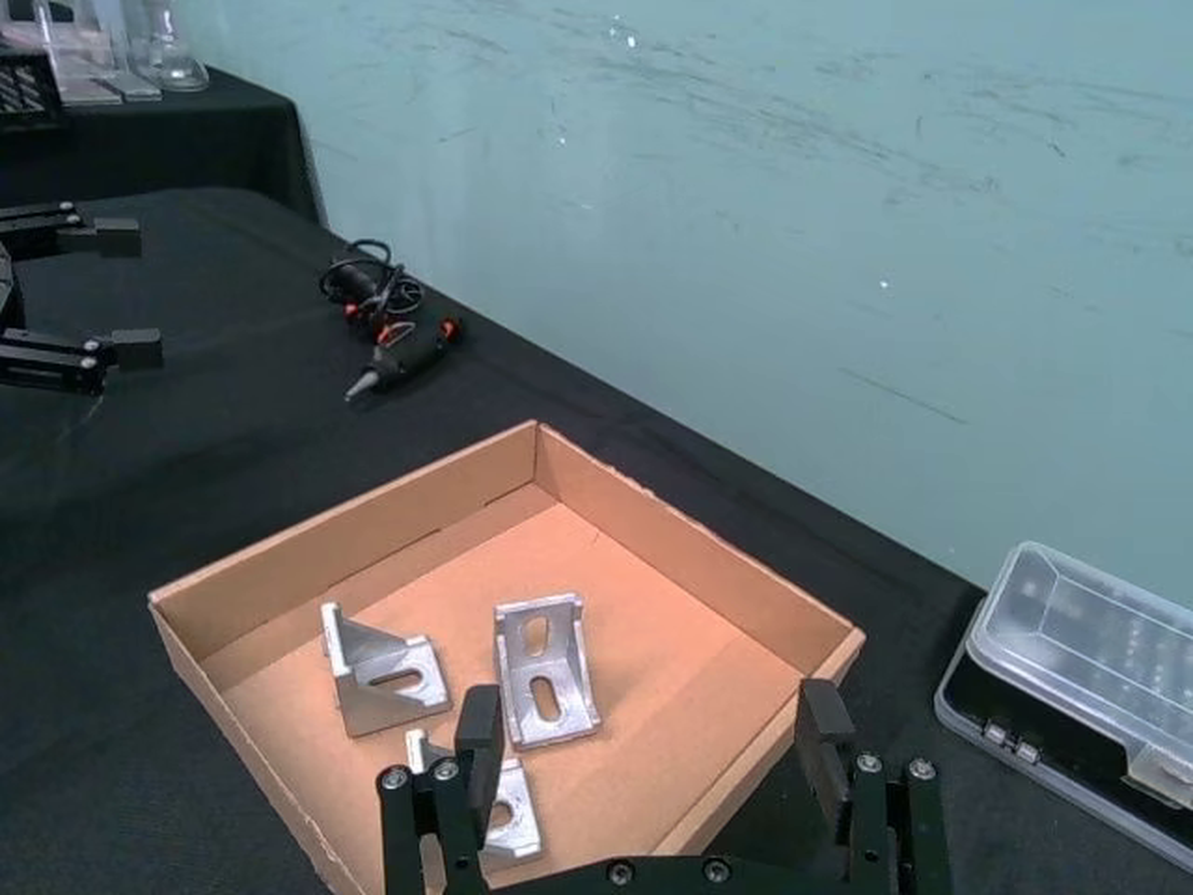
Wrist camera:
[request] Give me the width of the bracket @ (556, 666), please. Roughly is fine. Reply in plain English.
[reply] 4 cm or so.
